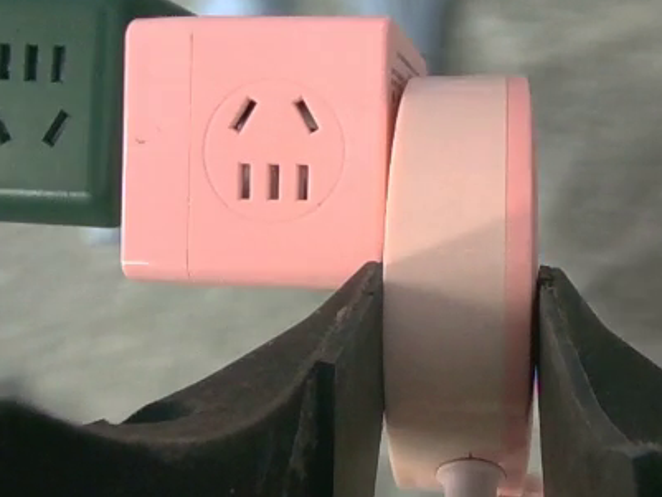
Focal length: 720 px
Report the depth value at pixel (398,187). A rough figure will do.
14 centimeters, roughly.
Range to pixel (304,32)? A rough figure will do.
Pixel (304,32) sits about 15 centimeters away.
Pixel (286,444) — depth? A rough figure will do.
8 centimeters.
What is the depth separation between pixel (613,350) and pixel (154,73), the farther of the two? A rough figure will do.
The gap is 7 centimeters.
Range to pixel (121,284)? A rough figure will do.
Pixel (121,284) sits about 48 centimeters away.
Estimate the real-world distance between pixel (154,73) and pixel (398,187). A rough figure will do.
Straight line: 6 centimeters.
